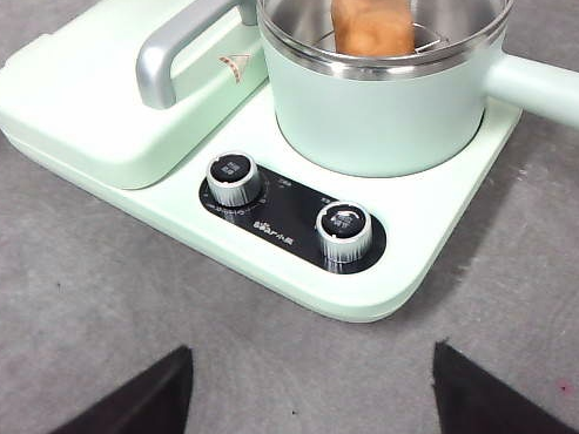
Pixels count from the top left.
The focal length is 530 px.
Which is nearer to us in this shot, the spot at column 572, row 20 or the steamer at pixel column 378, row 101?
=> the steamer at pixel column 378, row 101
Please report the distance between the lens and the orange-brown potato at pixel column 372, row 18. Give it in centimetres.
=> around 32.7 centimeters
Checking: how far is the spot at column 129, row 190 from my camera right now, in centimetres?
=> around 37.1 centimeters
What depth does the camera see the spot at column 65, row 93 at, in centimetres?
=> around 39.2 centimeters
